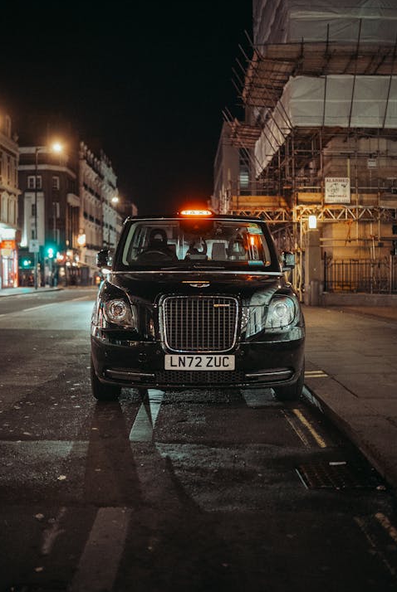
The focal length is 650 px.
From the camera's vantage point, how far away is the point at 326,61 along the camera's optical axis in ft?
84.0

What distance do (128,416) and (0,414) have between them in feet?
4.00

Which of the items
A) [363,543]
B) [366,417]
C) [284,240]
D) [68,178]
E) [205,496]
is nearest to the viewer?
[363,543]

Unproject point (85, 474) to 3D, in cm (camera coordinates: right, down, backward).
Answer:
(-75, 118, -432)

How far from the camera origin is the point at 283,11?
89.6 ft

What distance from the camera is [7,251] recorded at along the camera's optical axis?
1852 inches

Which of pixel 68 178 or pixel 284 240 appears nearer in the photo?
pixel 284 240

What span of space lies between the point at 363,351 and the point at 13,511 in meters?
7.62

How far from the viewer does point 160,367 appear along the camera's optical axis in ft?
19.0

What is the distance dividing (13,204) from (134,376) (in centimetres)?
4979

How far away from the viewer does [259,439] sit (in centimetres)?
528

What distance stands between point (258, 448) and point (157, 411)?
5.37 ft

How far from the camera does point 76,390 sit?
748cm

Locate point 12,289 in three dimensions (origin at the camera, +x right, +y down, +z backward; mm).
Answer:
(-14063, -470, -49222)

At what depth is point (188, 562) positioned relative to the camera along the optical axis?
2.98 m

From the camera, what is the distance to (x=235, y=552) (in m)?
3.09

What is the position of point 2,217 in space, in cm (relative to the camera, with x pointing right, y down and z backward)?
(-1482, -592, -4923)

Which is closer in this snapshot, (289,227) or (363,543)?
(363,543)

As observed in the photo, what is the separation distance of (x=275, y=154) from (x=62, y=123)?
5306 centimetres

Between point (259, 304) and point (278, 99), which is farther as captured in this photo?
point (278, 99)

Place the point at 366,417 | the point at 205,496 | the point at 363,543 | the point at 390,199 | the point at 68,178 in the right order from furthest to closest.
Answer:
the point at 68,178 > the point at 390,199 > the point at 366,417 > the point at 205,496 > the point at 363,543

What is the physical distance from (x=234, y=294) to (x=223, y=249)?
1.59m

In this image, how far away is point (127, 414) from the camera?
6199 millimetres
